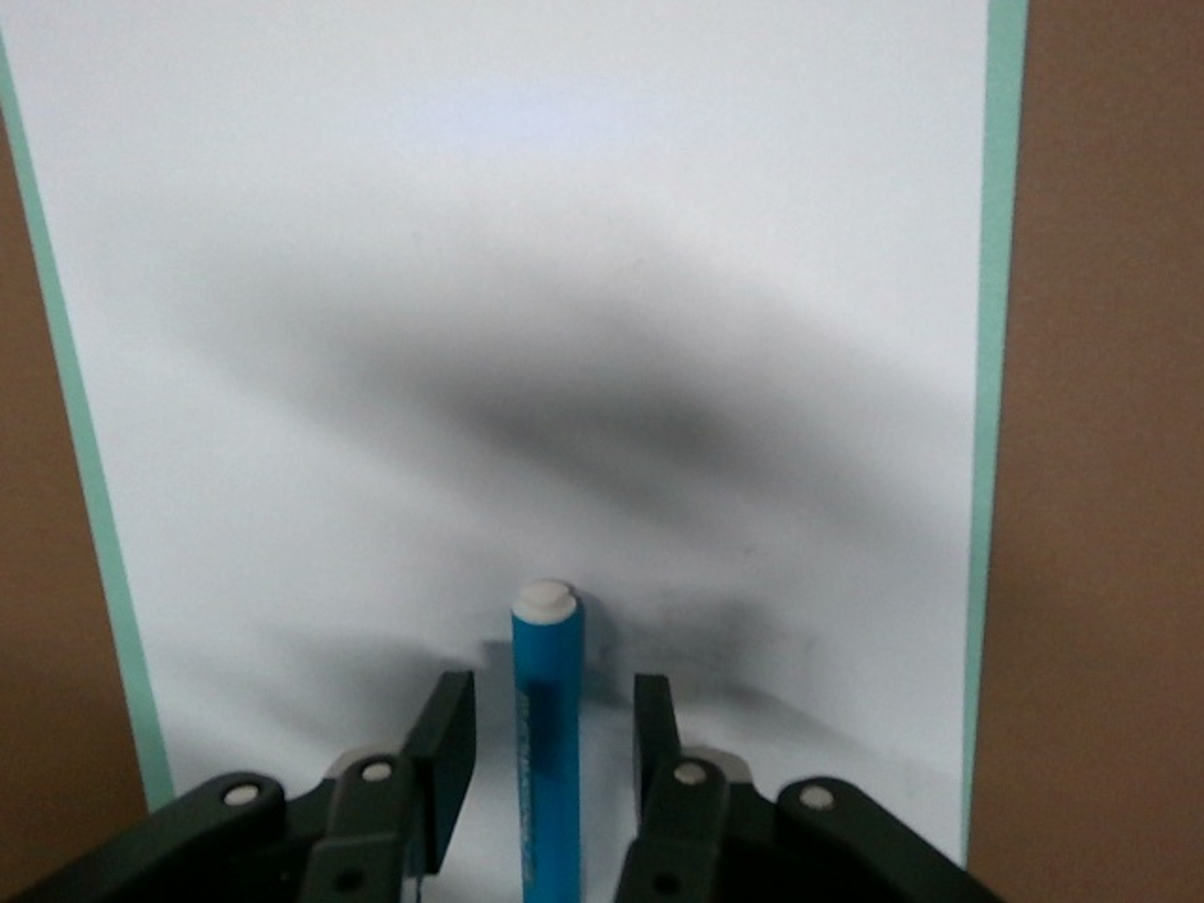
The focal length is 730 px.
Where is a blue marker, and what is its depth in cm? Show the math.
Pixel: (546, 616)
Endpoints: (518, 742), (578, 742)
Size in pixels = 578 - 518 = 60 px
Actual size ≈ 1.4 cm
Distance = focal length × actual size / size in pixels = 730 × 1.4 / 60 = 17.0 cm
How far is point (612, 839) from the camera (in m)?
0.19
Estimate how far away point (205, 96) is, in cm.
15.9
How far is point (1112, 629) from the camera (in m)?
0.18
